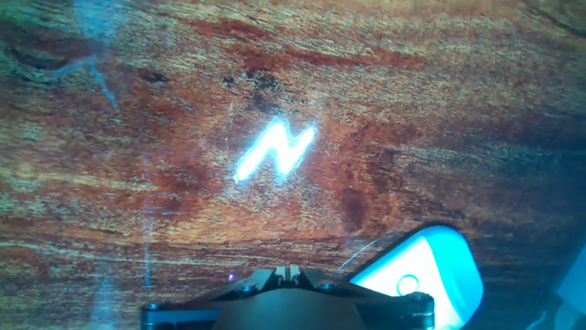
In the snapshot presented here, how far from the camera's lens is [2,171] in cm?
29.8

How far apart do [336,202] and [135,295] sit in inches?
8.04

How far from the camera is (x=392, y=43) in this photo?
1.211 feet

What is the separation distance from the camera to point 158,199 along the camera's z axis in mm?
346

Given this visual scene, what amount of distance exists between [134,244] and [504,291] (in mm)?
472

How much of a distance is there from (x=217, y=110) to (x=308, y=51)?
9.0cm

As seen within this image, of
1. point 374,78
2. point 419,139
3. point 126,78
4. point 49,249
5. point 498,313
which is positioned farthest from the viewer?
point 498,313

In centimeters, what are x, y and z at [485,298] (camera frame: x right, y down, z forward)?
(25.0, 18.0, 54.6)

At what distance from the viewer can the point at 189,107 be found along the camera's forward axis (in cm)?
32.8

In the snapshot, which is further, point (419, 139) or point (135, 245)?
point (419, 139)

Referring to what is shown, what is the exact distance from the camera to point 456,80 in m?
0.41

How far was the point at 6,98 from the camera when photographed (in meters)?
0.28

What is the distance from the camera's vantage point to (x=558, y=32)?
431 mm

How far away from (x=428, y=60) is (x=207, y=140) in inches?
8.53

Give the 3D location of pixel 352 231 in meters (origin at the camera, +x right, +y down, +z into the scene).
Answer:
(0.060, 0.073, 0.431)

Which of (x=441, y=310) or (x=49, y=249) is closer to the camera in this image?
(x=49, y=249)

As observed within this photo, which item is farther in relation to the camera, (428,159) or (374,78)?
(428,159)

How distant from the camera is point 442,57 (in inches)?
15.45

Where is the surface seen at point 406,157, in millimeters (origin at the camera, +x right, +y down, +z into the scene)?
(113, -4, 420)

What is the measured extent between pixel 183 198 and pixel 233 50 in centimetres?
13.0

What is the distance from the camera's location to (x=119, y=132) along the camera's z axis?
1.038ft

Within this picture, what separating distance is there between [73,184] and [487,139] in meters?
0.40

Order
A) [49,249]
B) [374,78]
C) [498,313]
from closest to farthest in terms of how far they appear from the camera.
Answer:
[49,249] < [374,78] < [498,313]
